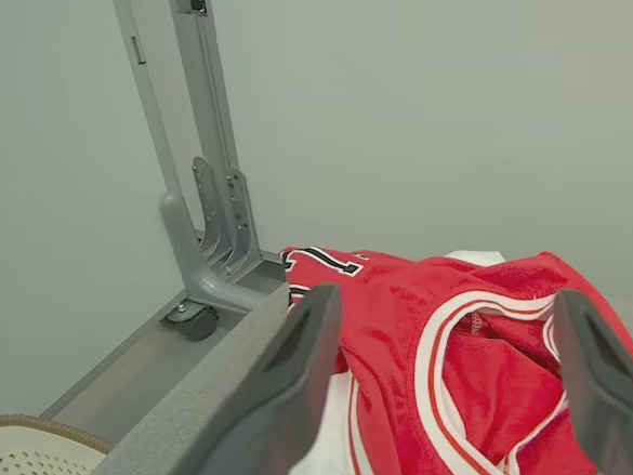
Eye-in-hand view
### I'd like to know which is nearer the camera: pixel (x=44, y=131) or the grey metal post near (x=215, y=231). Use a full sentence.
Between pixel (x=44, y=131) and the grey metal post near (x=215, y=231), the one closer to the camera is pixel (x=44, y=131).

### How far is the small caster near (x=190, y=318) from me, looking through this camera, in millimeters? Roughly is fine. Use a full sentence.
From the viewpoint of this photo, the small caster near (x=190, y=318) is 879 mm away.

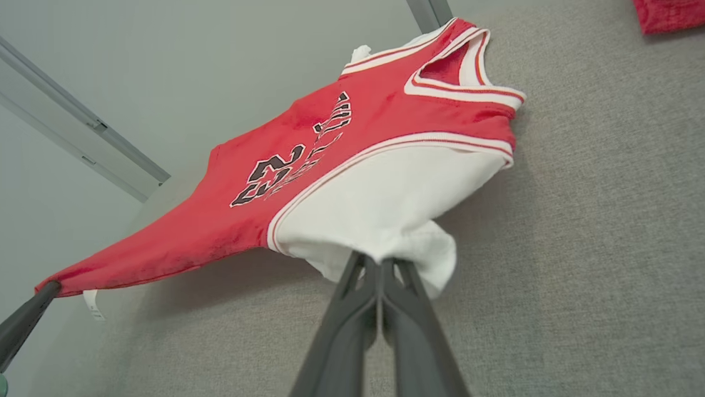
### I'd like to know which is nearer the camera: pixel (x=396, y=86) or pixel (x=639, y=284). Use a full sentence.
Between pixel (x=396, y=86) and pixel (x=639, y=284), the one closer to the camera is pixel (x=639, y=284).

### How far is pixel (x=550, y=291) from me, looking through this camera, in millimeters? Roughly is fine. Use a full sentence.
From the viewpoint of this photo, pixel (x=550, y=291) is 164 mm away.

